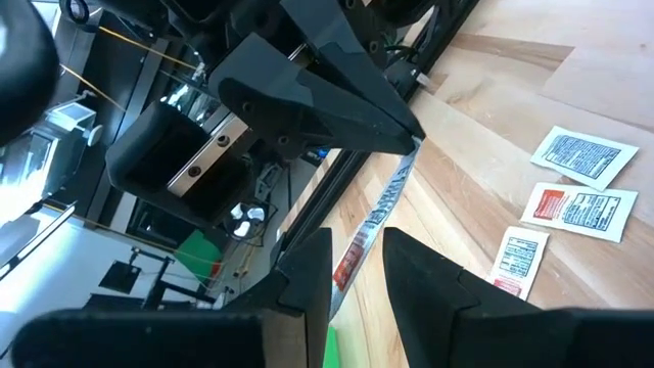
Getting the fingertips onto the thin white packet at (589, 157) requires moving 16 centimeters to the right, 0 centimeters up and 11 centimeters forward.
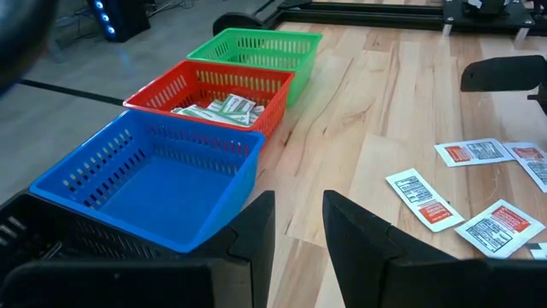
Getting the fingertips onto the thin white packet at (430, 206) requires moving 12 centimeters to the right, 6 centimeters down and 11 centimeters forward.
